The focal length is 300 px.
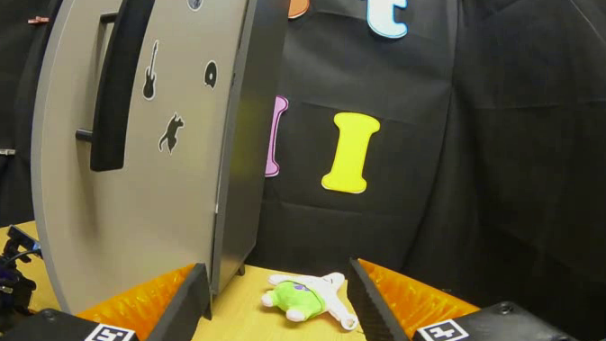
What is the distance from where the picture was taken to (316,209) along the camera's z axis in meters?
1.06

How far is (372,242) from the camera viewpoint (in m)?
1.10

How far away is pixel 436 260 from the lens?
3.047 feet

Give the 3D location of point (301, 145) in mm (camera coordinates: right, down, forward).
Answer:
(-6, -100, 1005)

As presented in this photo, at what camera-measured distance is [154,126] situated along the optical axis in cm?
26.1

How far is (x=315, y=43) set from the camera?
3.056 feet

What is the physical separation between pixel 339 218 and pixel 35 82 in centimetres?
150.5

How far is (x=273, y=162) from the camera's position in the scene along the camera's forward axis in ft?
3.32

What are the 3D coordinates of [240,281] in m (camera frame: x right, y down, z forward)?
(-0.170, 0.368, 0.765)

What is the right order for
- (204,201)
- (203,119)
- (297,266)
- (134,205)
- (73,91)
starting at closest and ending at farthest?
1. (73,91)
2. (134,205)
3. (203,119)
4. (204,201)
5. (297,266)

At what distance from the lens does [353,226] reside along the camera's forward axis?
1.08 meters

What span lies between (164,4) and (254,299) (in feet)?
2.44

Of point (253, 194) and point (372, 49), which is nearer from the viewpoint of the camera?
point (253, 194)

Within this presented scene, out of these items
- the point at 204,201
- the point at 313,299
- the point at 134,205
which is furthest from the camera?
the point at 313,299

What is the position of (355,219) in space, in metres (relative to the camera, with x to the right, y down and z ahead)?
(0.201, 0.217, 1.078)

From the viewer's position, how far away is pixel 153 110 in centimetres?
25.4

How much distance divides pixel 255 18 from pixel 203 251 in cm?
48.0

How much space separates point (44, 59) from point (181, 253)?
33.6 cm

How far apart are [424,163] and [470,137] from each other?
227 millimetres

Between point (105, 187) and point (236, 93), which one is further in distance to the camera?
point (236, 93)

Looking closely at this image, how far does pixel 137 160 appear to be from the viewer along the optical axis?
0.24 metres

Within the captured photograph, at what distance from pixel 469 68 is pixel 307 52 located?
2.003 ft

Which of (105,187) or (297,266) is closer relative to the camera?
(105,187)
